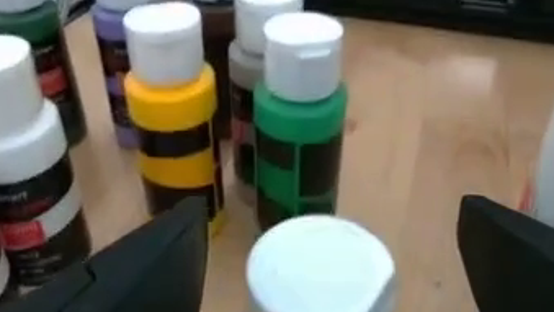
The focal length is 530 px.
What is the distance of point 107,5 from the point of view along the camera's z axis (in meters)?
0.24

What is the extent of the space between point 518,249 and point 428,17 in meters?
0.35

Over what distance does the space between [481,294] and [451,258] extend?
0.439 feet

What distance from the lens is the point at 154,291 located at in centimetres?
7.6

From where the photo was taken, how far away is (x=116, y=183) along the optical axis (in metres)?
0.26

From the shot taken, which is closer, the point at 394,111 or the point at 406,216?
the point at 406,216

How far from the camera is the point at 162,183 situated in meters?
0.21

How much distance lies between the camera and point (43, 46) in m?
0.24

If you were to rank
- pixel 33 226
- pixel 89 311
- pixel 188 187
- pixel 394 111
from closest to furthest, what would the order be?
pixel 89 311, pixel 33 226, pixel 188 187, pixel 394 111

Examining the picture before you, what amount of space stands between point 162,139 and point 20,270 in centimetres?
6.7

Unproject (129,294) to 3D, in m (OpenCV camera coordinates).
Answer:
(-0.019, 0.017, 0.068)

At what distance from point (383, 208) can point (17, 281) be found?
0.15 meters

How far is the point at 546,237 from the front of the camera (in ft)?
0.27

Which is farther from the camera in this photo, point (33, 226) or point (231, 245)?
point (231, 245)

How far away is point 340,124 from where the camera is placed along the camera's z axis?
0.19 meters

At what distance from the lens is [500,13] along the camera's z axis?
15.23 inches

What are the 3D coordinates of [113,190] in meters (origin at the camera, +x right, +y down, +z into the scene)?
(-0.079, 0.016, 0.258)
